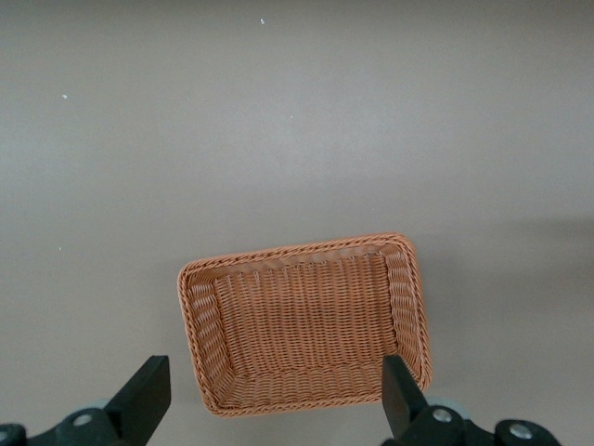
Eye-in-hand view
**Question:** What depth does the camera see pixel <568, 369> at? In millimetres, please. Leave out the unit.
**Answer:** 559

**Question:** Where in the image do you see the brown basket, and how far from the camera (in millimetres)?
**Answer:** <190, 334>, 524 mm

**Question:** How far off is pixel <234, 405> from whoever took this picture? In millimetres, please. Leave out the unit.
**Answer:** 537

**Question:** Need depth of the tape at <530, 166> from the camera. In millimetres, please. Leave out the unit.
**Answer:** not in the image

